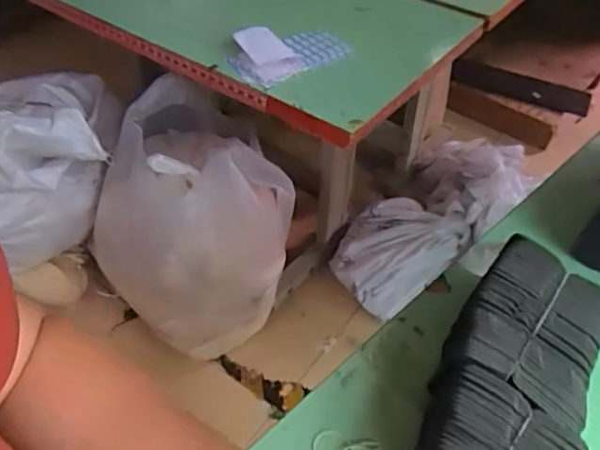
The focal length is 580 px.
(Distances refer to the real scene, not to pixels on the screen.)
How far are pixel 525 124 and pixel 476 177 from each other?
54.9 cm

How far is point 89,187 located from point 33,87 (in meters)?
0.35

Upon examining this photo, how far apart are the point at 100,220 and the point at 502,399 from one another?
1148mm

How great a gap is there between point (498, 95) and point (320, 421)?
5.681ft

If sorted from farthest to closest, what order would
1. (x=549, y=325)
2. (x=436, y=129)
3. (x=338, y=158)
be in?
(x=436, y=129)
(x=338, y=158)
(x=549, y=325)

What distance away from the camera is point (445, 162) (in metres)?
1.87

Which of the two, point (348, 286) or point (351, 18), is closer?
point (351, 18)

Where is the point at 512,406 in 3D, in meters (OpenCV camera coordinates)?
(0.203, 0.173, 0.553)

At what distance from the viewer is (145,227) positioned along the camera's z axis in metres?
1.37

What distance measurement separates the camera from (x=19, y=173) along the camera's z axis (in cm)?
127.1

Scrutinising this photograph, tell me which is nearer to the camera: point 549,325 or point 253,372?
point 549,325

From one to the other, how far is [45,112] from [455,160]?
47.32 inches

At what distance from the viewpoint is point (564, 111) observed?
204.0cm

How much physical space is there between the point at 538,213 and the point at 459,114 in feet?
4.55

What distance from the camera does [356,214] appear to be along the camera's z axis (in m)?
1.73

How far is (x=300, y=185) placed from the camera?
1.83 meters

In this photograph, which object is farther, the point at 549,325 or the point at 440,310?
the point at 440,310

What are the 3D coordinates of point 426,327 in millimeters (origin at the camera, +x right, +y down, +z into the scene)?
(159, 129, 726)

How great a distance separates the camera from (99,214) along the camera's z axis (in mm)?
1441

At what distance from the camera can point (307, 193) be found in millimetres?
1848

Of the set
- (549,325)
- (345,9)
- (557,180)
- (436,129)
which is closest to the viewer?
(549,325)

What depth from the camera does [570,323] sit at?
0.63m

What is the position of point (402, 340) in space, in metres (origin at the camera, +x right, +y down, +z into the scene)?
(0.128, 0.144, 0.721)
